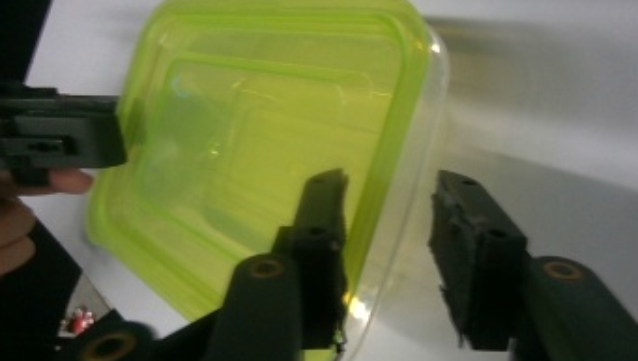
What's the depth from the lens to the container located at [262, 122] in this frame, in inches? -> Roughly 6.6in.
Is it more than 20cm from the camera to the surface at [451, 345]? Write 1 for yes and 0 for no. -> 0
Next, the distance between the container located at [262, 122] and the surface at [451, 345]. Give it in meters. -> Roughly 0.109m.
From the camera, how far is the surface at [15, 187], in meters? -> Roughly 0.222m.
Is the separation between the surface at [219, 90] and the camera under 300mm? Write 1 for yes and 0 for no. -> 1
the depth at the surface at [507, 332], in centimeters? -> Roughly 6.9cm.
